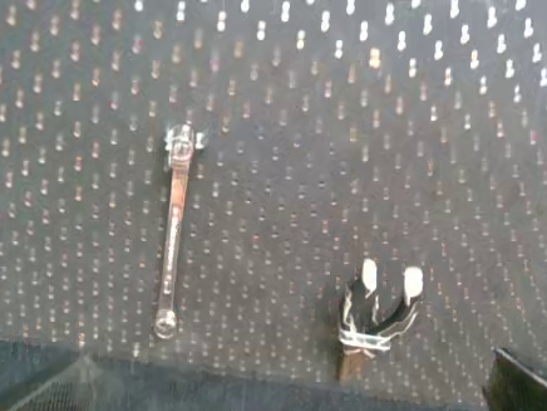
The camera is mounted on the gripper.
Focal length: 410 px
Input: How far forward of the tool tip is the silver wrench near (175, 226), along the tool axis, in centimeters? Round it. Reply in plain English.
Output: 21 cm forward.
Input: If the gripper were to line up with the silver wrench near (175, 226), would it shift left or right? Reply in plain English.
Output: Left for the silver wrench near (175, 226).
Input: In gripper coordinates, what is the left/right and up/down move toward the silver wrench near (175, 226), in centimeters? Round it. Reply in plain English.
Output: You'd move 10 cm left and 7 cm down.
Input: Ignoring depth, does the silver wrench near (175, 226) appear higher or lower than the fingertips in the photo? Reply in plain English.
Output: In the photo, the silver wrench near (175, 226) appears higher than the fingertips.
